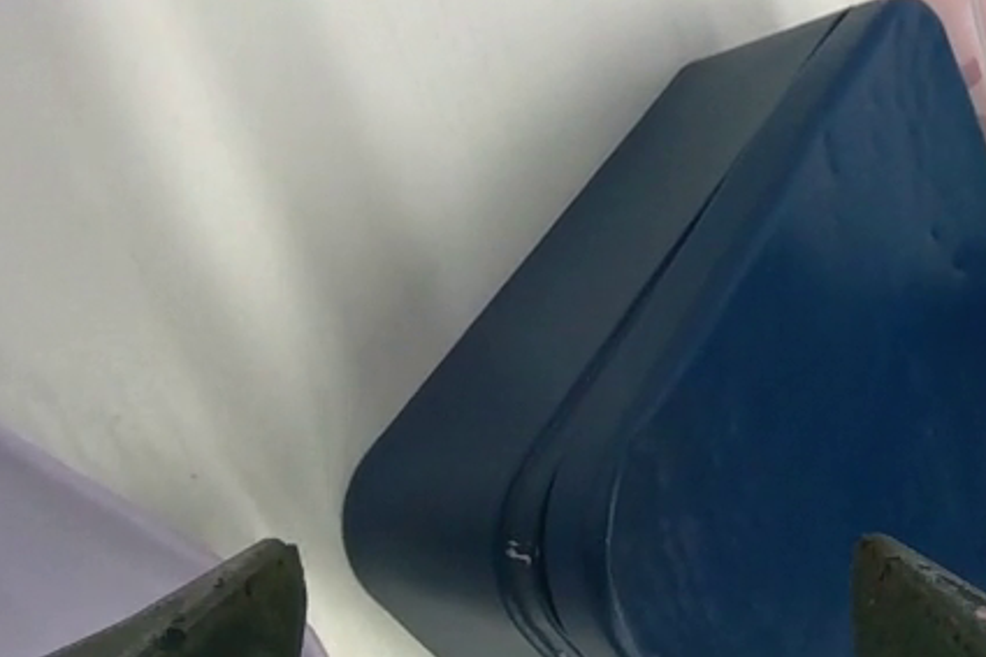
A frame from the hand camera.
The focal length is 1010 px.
**Question:** How far forward must the end effector still travel before its fingertips draw even with the box at (796, 497) in inches?
**Answer:** 1.4

**Question:** Give me the side offset to the box at (796, 497), measured from the fingertips. (Unit: inches) Count right as positive.
**Answer:** 1.7

